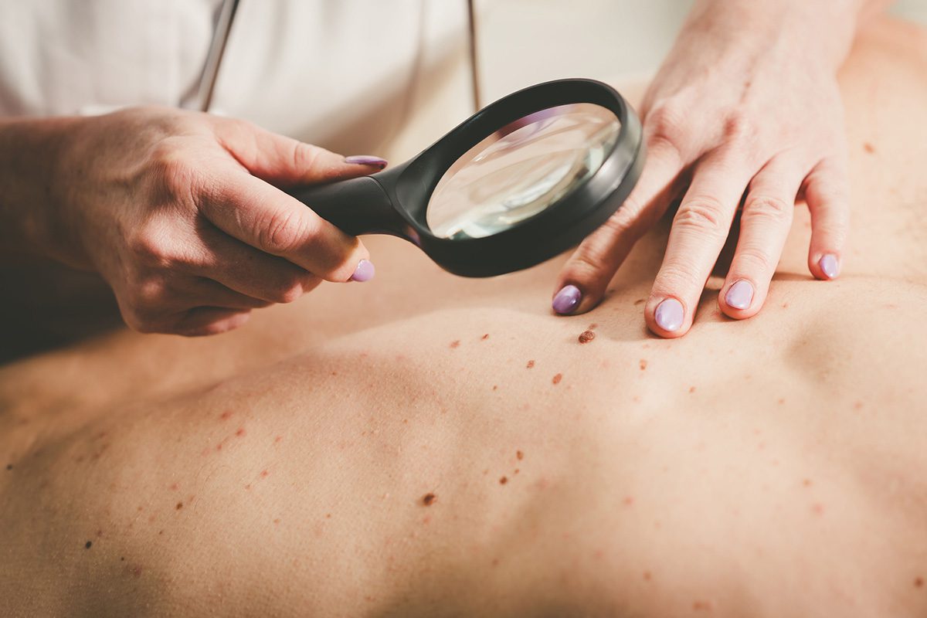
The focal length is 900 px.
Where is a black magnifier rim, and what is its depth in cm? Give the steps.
Location: (541, 224)
Edge pixels: (412, 226), (641, 135)
Size in pixels = √((641 − 412)² + (226 − 135)²) = 246 px
True size ≈ 8.8 cm
Depth = focal length × true size / size in pixels = 900 × 8.8 / 246 = 32.2 cm
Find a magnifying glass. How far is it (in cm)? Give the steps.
Location: (502, 181)
Edge pixels: (338, 226), (641, 140)
Size in pixels = √((641 − 338)² + (226 − 140)²) = 315 px
True size ≈ 12.2 cm
Depth = focal length × true size / size in pixels = 900 × 12.2 / 315 = 34.9 cm
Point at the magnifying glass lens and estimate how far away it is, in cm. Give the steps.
Location: (522, 170)
Edge pixels: (429, 225), (615, 116)
Size in pixels = √((615 − 429)² + (225 − 116)²) = 216 px
True size ≈ 8.4 cm
Depth = focal length × true size / size in pixels = 900 × 8.4 / 216 = 35.0 cm
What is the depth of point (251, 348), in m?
0.46
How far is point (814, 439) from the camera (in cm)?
29.9
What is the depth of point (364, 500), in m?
0.33
